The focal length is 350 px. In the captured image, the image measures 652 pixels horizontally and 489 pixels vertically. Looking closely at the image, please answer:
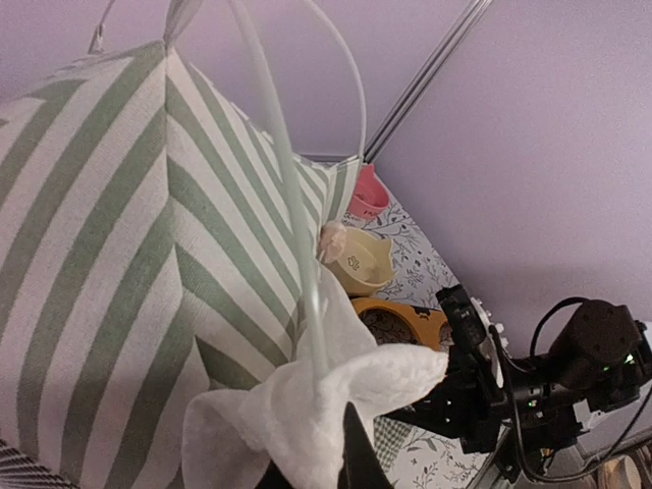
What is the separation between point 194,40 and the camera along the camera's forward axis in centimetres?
42.7

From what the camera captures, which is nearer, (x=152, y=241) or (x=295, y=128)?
(x=152, y=241)

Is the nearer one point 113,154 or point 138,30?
point 113,154

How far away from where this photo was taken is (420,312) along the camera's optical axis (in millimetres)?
559

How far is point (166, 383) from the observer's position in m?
0.086

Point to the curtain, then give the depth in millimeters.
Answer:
(307, 409), 74 millimeters

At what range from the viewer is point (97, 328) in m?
0.072

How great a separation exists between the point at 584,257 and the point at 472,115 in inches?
16.06

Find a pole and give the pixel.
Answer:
(296, 234)

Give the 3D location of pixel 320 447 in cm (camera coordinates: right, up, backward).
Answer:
(-0.1, -4.4, -6.5)

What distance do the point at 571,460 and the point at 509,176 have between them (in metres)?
0.690

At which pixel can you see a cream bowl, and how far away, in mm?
[362, 260], 629 mm

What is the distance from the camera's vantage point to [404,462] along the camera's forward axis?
16.08 inches

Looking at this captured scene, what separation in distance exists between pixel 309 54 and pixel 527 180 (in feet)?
1.705

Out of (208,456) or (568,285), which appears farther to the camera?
(568,285)

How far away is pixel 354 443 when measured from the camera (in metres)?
0.069

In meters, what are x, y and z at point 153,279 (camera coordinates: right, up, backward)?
(-0.046, -0.011, -0.086)

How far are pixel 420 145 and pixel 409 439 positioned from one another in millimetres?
681

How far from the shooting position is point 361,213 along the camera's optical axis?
72.1cm

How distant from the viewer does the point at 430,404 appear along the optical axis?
270 mm
